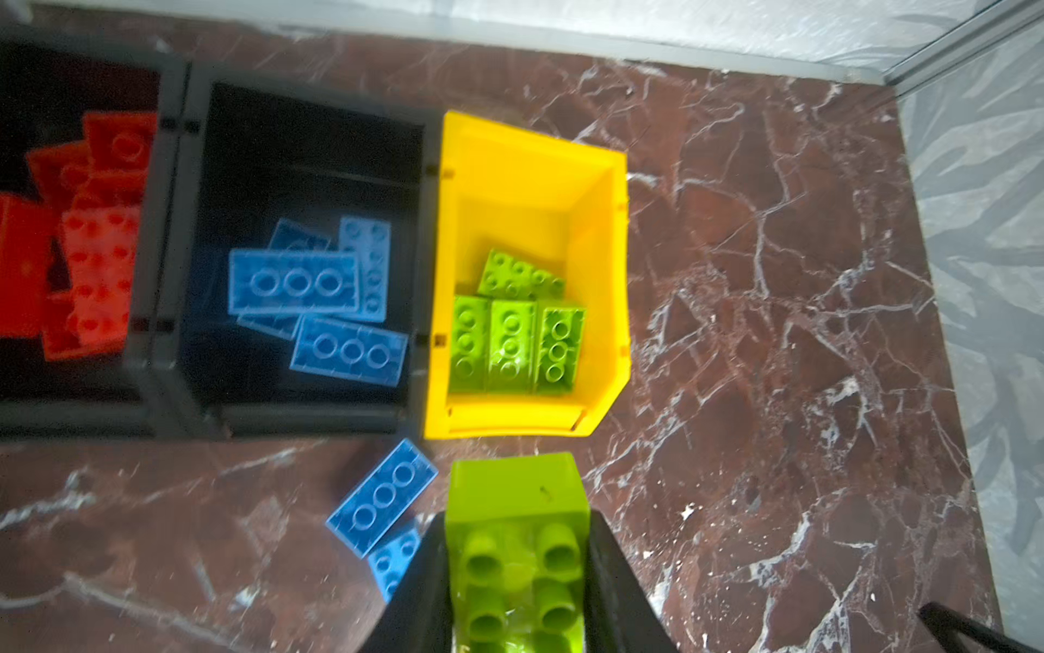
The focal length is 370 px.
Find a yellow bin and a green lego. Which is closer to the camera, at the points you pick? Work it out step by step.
Yellow bin: pixel (530, 191), depth ≈ 27.9 cm
Green lego: pixel (516, 509), depth ≈ 8.2 cm
Compare the depths: 8.2 < 27.9
Closer to the camera: green lego
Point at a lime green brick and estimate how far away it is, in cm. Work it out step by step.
Location: (513, 316)
Edges: (489, 345), (533, 347)
Apparent size = √((533 - 489)² + (347 - 345)²) = 44 px
Actual size ≈ 3.2 cm
Depth = focal length × actual size / apparent size = 370 × 3.2 / 44 = 26.9 cm
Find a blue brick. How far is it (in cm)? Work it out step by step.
Location: (393, 486)
Edges: (364, 480), (401, 514)
Apparent size = √((401 - 364)² + (514 - 480)²) = 50 px
Actual size ≈ 3.2 cm
Depth = focal length × actual size / apparent size = 370 × 3.2 / 50 = 23.7 cm
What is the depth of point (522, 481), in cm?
9.0
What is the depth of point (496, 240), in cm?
29.1
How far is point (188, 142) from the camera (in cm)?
17.2
